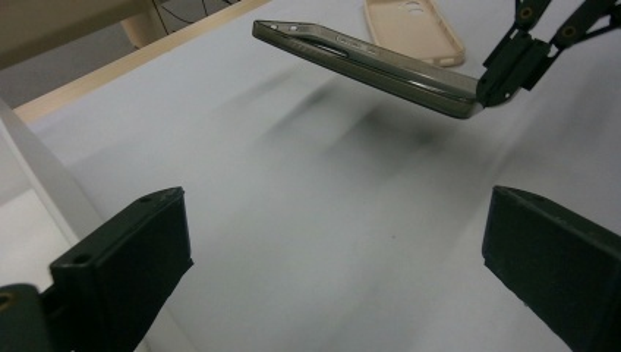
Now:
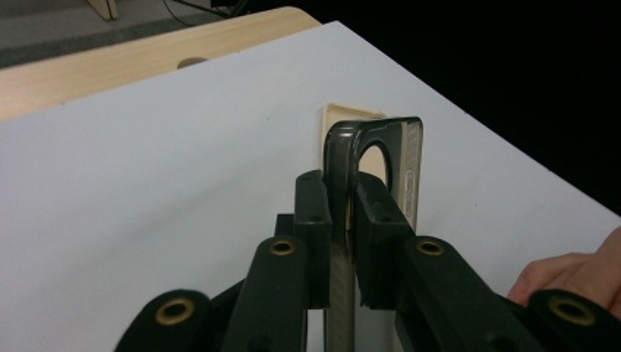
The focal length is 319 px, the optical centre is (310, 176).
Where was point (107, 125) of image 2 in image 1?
[201, 53]
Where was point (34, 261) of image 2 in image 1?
[176, 122]
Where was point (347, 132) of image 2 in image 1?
moved
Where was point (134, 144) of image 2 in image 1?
[222, 58]
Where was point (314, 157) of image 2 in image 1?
[364, 33]
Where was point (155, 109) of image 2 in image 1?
[231, 38]
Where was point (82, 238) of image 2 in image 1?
[203, 107]
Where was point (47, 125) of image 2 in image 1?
[163, 62]
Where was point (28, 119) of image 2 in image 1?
[150, 63]
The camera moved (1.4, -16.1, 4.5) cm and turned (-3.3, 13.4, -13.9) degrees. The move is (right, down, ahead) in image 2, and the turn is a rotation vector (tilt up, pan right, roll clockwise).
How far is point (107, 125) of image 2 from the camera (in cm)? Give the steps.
Same point in image 1: (201, 53)
Lens distortion: small
Without the rotation = (201, 53) rotated by (3.3, -13.4, 13.9) degrees = (147, -19)
Disparity in y = -19 - 125 = -144 px
Pixels from centre = -19 - 176 = -195 px
Depth = (focal length * move down - pixels from centre * move ahead) / disparity = (319 * (-16.1) - (-195) * 4.5) / (-144) = (-5135.9 - (-877.5)) / (-144) = -4258.4 / (-144) = 29.6 cm
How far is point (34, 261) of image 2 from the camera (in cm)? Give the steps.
Same point in image 1: (176, 122)
Lens distortion: small
Without the rotation = (176, 122) rotated by (3.3, -13.4, 13.9) degrees = (98, 49)
Disparity in y = 49 - 261 = -212 px
Pixels from centre = 49 - 176 = -127 px
Depth = (focal length * move down - pixels from centre * move ahead) / disparity = (319 * (-16.1) - (-127) * 4.5) / (-212) = (-5135.9 - (-571.5)) / (-212) = -4564.4 / (-212) = 21.5 cm
